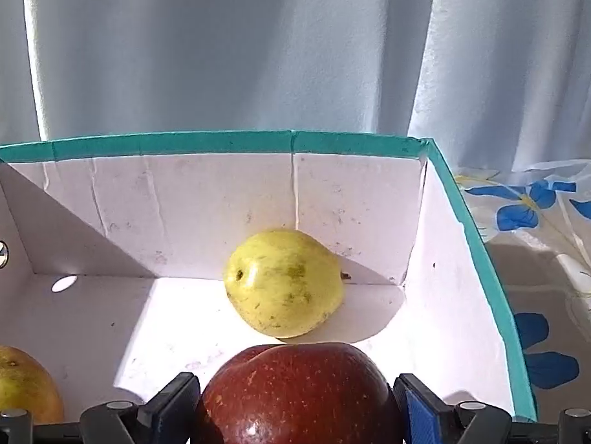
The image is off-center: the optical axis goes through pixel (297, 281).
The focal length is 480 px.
What would the coordinates of the dark red apple be in the camera's reference frame (x right, y down, z forward), in millimeters? (1, 36, 105)
What is the camera-relative position of the pear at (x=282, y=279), in millimeters, with the axes x right, y down, z forward? (-6, 6, 255)
